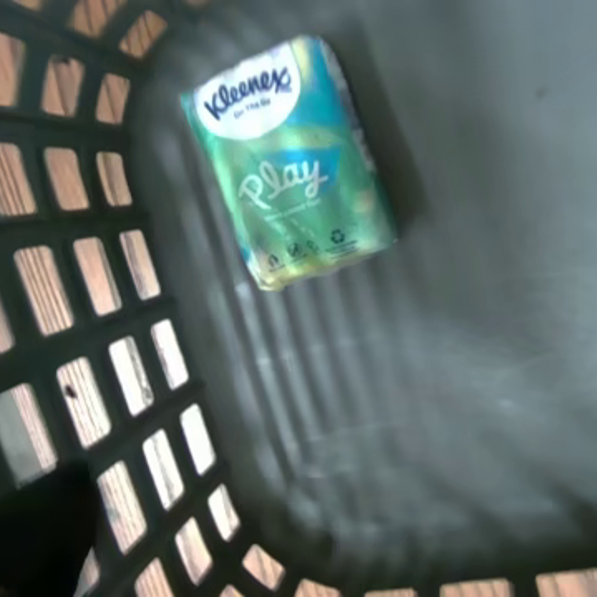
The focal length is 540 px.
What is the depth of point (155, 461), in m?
0.184
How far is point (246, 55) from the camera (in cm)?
19.7
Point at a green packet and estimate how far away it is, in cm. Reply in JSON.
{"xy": [271, 116], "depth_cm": 17.3}
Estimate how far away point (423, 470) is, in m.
0.220
